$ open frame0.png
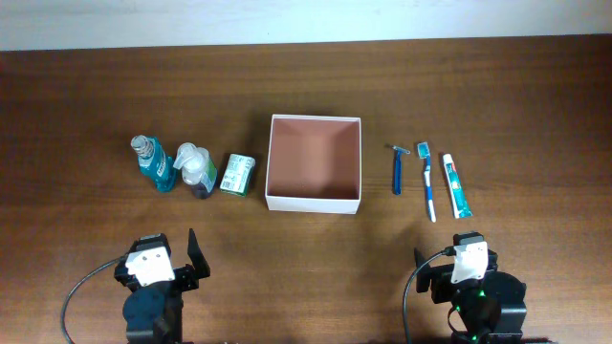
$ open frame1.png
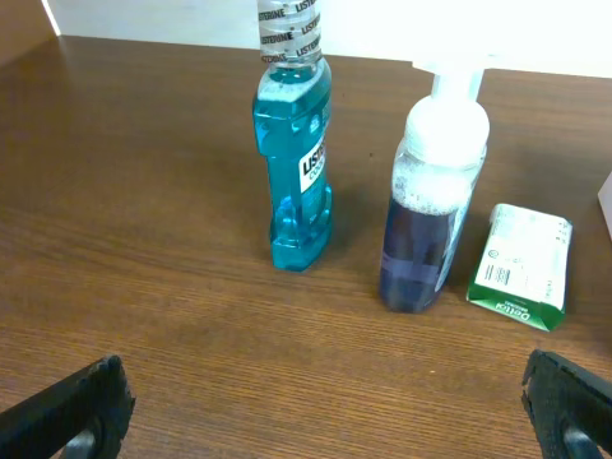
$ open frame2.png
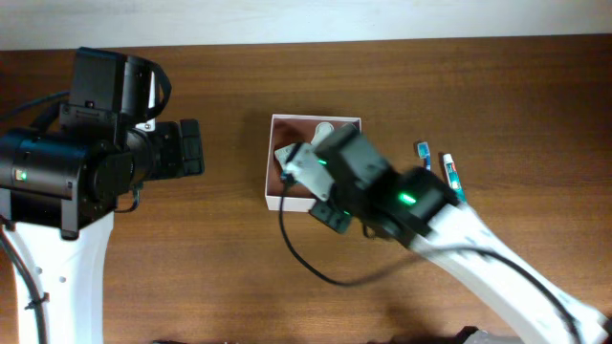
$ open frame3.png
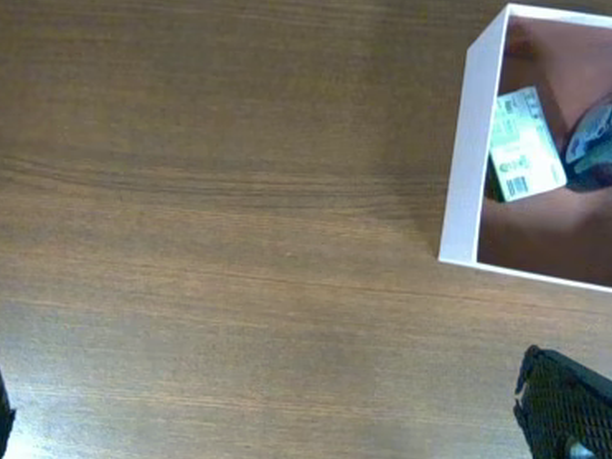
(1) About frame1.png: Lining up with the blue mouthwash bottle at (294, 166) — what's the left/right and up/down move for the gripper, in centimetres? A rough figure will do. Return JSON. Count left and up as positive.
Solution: {"left_cm": 2, "up_cm": 0}
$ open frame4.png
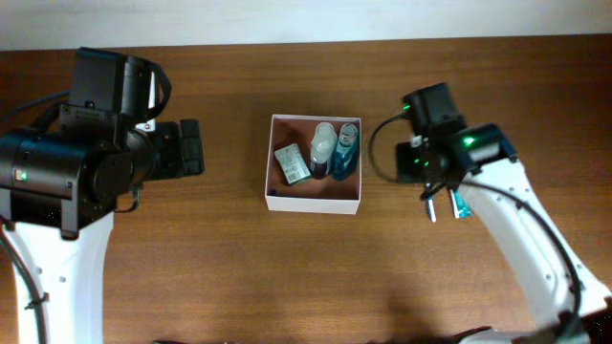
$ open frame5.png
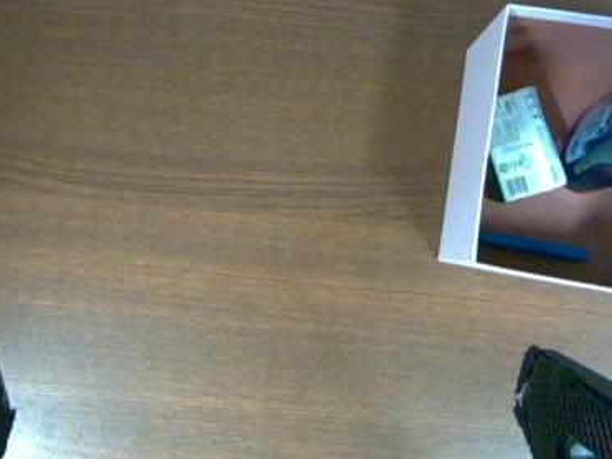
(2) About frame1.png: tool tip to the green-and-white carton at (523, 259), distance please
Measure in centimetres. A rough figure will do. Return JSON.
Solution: {"answer_cm": 22}
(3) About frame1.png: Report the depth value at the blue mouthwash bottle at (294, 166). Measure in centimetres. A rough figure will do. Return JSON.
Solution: {"answer_cm": 24}
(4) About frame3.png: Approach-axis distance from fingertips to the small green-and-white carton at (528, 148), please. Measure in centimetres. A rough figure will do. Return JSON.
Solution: {"answer_cm": 34}
